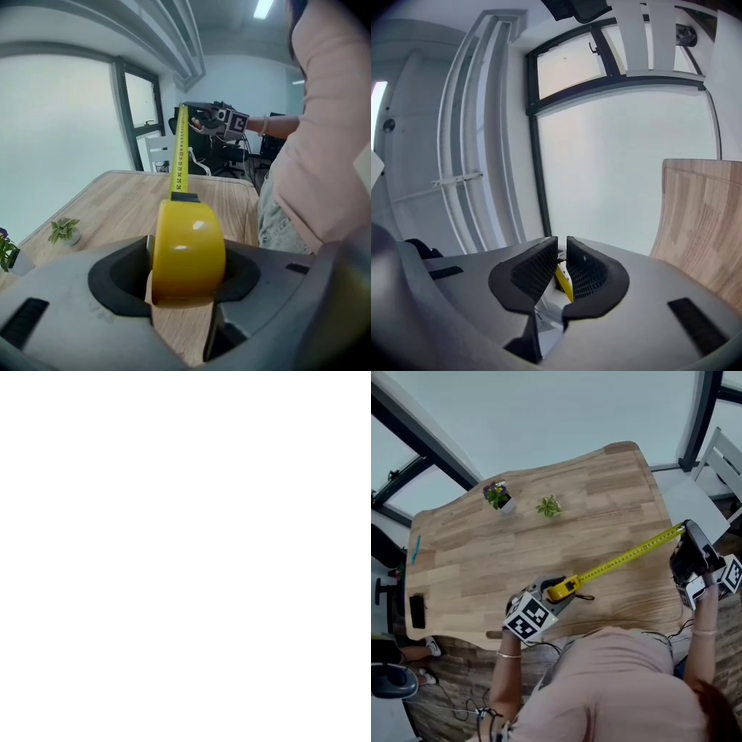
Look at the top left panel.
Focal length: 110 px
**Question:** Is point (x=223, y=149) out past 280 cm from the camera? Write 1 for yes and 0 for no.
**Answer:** 0

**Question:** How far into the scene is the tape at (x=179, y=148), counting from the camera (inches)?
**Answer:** About 5.6 in.

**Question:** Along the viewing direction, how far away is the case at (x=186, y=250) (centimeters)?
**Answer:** About 6.3 cm.

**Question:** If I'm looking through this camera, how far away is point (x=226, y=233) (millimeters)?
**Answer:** About 240 mm.

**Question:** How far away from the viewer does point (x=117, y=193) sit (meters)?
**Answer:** About 0.378 m.

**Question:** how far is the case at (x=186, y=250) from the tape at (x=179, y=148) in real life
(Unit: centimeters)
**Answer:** About 12.0 cm.

